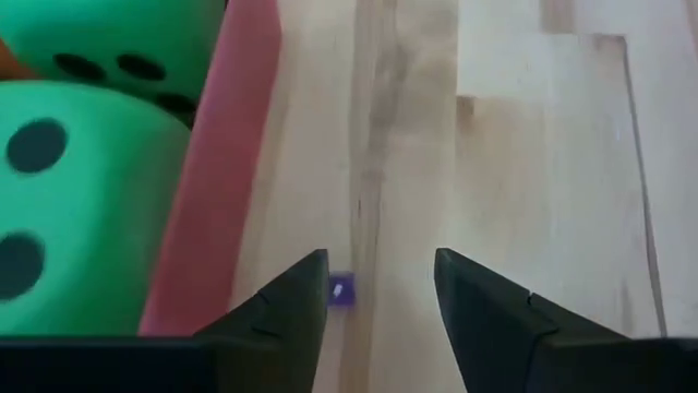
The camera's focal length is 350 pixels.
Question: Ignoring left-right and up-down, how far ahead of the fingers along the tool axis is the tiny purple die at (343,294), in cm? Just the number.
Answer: 2.6

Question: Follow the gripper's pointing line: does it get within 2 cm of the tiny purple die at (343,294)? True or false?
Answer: False.

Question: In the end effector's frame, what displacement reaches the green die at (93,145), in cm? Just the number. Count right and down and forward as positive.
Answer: -7.9, -3.7, -0.4

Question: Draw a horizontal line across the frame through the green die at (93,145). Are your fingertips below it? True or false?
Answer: True.

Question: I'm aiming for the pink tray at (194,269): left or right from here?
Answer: left

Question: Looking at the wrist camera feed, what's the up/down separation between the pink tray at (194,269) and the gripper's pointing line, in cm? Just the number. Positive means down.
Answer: 0.5

